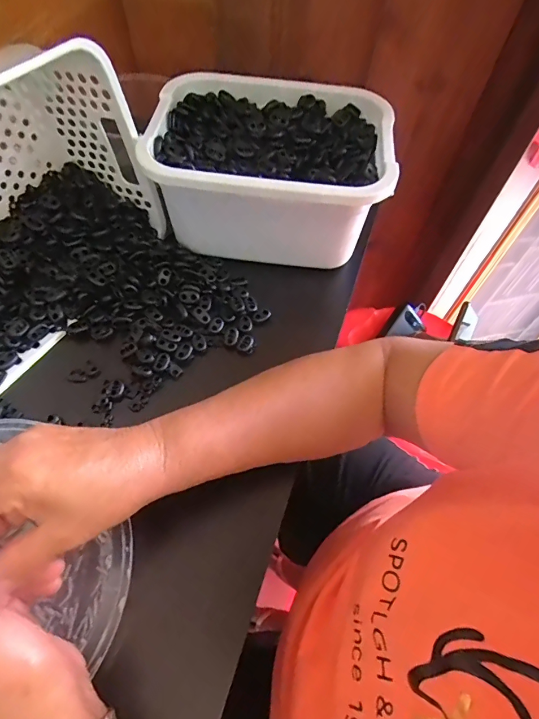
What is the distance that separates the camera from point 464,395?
26.6 centimetres

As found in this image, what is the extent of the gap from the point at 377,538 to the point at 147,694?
19.3 cm

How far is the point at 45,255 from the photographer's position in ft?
1.431

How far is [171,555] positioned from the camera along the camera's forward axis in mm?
333

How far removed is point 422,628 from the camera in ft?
0.708

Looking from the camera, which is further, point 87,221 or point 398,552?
point 87,221

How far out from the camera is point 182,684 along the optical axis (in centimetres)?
28.6

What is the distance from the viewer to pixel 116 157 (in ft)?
1.423

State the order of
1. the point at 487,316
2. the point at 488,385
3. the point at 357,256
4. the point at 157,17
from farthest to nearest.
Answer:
1. the point at 487,316
2. the point at 157,17
3. the point at 357,256
4. the point at 488,385

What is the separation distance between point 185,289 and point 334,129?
25.3 cm

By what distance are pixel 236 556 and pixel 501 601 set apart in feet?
0.666

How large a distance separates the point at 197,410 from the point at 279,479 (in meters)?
0.102

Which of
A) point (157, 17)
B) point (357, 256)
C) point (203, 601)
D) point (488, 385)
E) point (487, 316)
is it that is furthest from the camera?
point (487, 316)

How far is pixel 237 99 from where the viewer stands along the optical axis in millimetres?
477

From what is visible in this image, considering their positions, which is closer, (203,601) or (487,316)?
(203,601)

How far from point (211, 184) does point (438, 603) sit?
365 mm

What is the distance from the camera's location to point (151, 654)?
11.65 inches

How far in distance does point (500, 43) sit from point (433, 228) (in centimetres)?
56.6

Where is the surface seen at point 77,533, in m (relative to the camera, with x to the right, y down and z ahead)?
(-0.115, 0.104, 0.243)

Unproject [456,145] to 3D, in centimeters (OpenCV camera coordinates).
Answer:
(31.6, -36.1, 68.6)

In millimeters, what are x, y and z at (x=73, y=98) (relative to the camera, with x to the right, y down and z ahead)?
(-192, -255, 398)

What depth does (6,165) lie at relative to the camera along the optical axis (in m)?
0.416

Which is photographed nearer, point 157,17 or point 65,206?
point 65,206
